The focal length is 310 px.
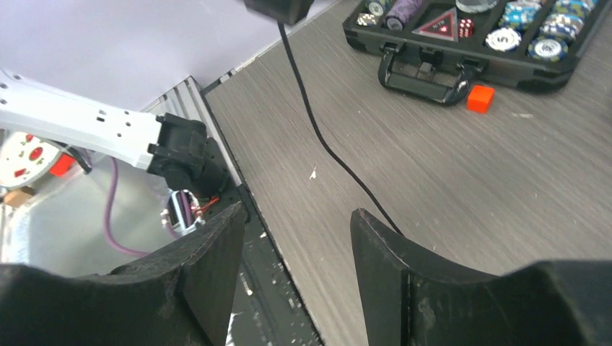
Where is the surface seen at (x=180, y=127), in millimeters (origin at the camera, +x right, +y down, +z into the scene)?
(-166, -67, 423)

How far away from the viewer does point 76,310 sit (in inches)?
1.74

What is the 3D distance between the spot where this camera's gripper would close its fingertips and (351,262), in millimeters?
276

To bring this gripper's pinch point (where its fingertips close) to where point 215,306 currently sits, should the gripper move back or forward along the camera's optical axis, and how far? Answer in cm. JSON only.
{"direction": "back", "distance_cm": 4.8}

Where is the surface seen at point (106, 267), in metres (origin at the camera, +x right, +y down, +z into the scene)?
(-0.342, 0.159, 0.541)

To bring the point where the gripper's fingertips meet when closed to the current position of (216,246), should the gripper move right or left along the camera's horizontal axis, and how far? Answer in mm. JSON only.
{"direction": "left", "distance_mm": 25}

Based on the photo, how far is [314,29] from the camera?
0.636 m

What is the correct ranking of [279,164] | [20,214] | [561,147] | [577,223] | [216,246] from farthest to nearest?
[20,214] → [279,164] → [561,147] → [577,223] → [216,246]

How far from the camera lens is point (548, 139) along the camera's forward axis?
0.383m

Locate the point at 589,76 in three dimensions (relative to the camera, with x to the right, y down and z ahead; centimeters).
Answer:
(37.2, -13.1, 40.1)

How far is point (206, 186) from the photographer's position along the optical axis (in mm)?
483

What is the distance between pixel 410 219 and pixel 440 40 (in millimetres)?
262

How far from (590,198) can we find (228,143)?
518 millimetres

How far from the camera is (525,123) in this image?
40.2 cm

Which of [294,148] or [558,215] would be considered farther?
[294,148]

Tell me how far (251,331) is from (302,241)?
0.132 m

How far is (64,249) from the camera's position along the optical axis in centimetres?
60.2

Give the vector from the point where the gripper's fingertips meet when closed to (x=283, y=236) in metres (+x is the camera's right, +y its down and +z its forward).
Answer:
(-0.023, 0.068, 0.302)

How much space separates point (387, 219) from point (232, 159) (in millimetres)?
289

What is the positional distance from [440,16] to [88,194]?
0.738 metres

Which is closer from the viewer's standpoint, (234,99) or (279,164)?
(279,164)

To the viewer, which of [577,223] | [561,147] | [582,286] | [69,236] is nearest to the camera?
[582,286]

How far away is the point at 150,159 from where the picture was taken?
1.314 feet

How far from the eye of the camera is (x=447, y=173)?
0.409m

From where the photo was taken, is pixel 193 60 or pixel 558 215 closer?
pixel 558 215

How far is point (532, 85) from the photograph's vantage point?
39.9 cm

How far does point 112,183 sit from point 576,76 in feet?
2.577
